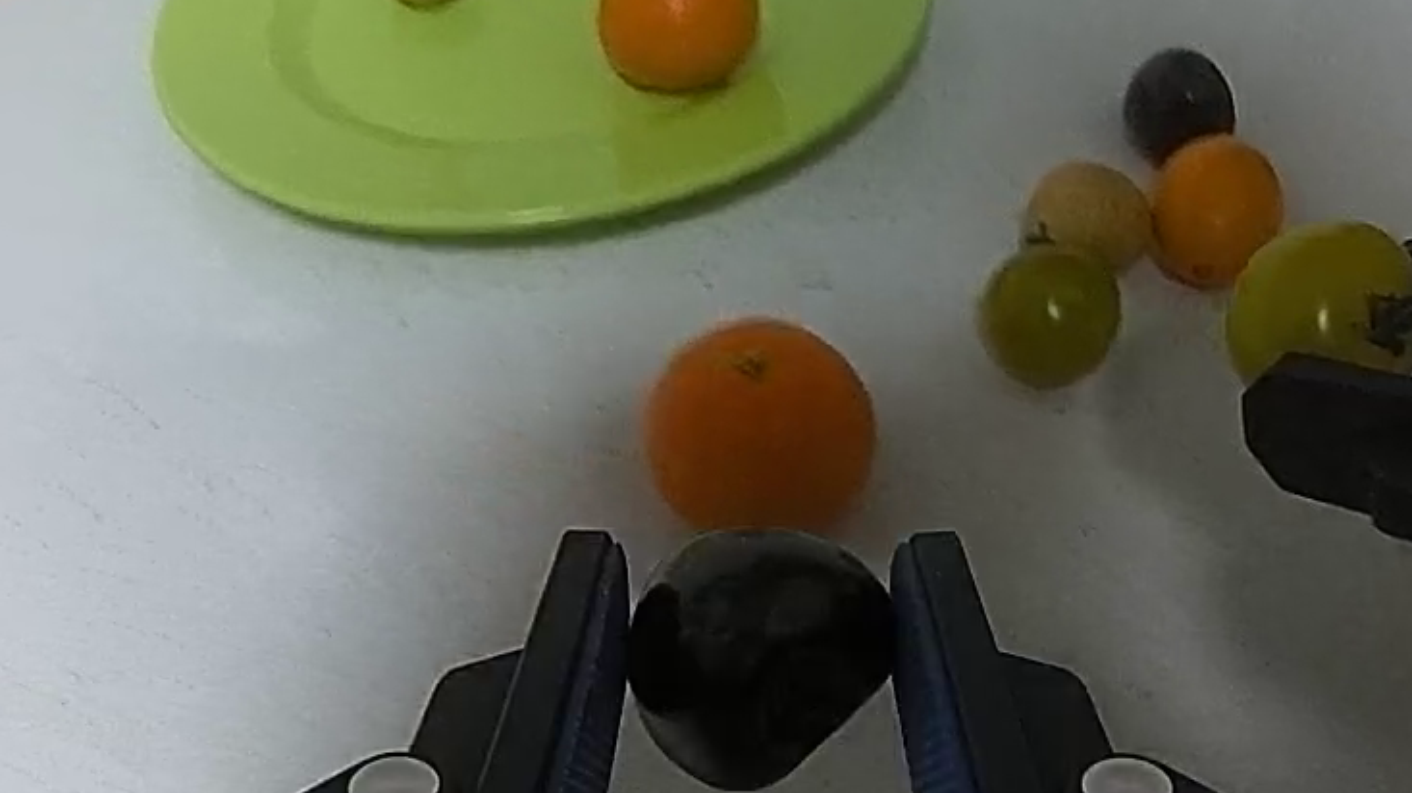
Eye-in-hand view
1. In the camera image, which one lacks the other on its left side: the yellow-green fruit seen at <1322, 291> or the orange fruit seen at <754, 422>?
the orange fruit
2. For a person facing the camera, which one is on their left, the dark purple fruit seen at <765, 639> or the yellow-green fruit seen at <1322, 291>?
the yellow-green fruit
